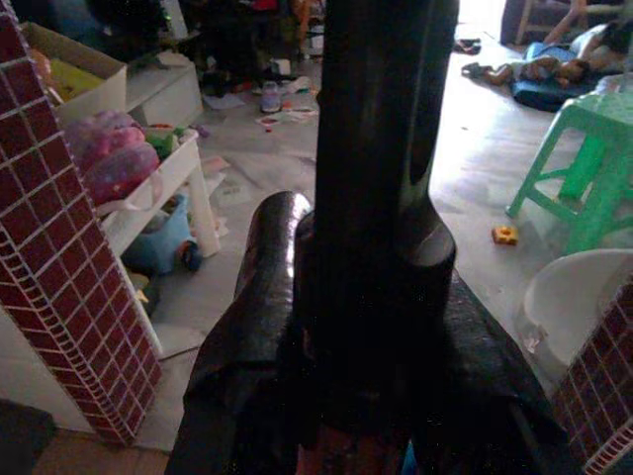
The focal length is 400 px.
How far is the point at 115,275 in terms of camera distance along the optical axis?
2.357 ft

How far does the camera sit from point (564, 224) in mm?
1368

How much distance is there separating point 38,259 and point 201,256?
2.216 ft

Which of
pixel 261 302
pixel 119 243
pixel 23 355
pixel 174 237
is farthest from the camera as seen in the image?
pixel 174 237

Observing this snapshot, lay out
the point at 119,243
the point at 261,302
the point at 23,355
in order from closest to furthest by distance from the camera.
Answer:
the point at 261,302, the point at 23,355, the point at 119,243

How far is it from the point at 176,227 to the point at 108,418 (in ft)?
1.893

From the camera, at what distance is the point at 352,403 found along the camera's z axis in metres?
0.063

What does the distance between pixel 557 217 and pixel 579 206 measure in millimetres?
256

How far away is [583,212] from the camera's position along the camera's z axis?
1159 mm

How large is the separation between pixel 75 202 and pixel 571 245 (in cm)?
127.5

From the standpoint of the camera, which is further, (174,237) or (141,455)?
(174,237)

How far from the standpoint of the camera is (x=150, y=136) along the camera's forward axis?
1065mm

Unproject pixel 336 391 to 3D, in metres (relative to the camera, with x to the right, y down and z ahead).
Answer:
(0.003, 0.024, 0.063)

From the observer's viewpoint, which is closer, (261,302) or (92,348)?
(261,302)

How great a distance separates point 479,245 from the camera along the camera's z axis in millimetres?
1286

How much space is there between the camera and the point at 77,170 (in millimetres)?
602

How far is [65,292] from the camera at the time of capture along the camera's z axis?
0.591m

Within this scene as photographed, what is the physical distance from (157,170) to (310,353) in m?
0.926

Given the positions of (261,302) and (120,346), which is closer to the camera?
(261,302)

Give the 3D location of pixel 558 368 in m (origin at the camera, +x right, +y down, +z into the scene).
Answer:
(0.510, 0.284, 0.861)

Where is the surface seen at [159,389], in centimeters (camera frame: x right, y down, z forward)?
(-36.2, 34.6, 90.9)

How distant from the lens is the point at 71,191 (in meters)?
0.592

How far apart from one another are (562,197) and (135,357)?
1.463 meters
